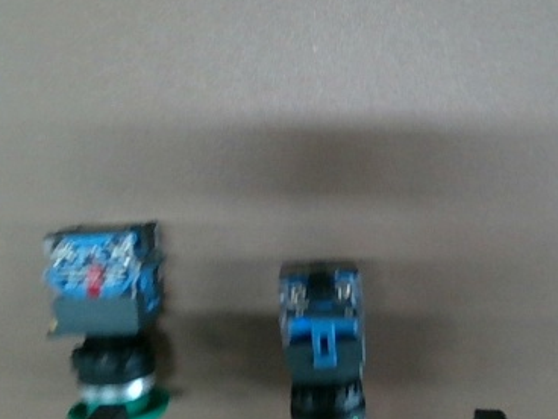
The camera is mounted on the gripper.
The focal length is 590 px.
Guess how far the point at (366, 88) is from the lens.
Around 0.227 metres.

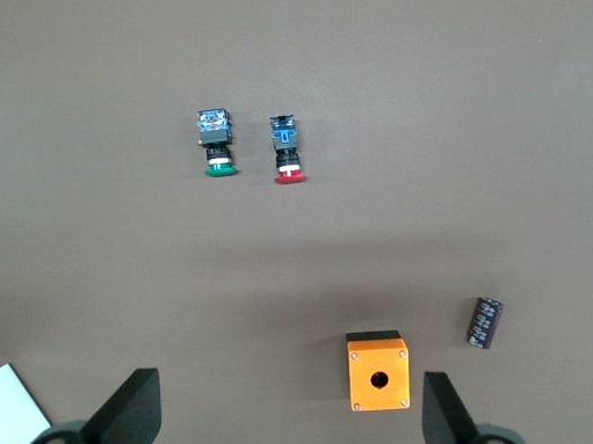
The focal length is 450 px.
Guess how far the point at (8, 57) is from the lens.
Around 0.578 metres.

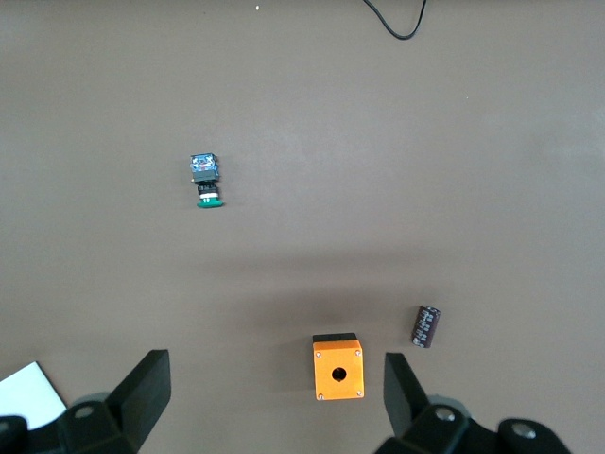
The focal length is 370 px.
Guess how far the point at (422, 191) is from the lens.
Around 0.582 metres.

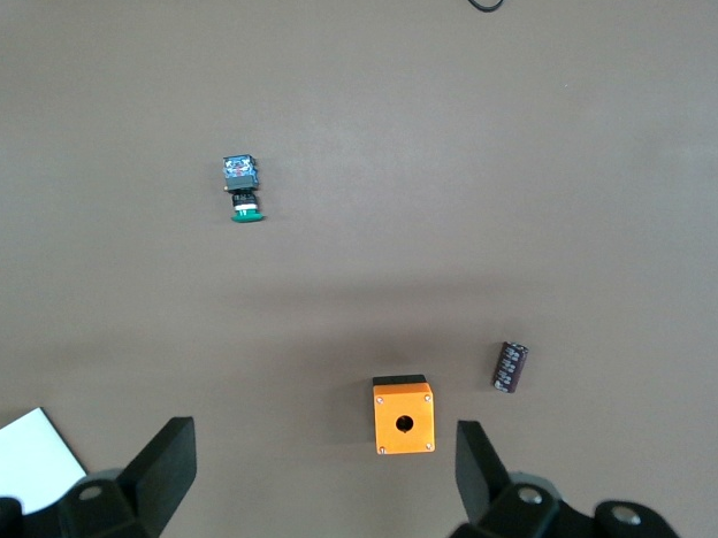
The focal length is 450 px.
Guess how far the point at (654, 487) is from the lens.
Around 0.628 metres.

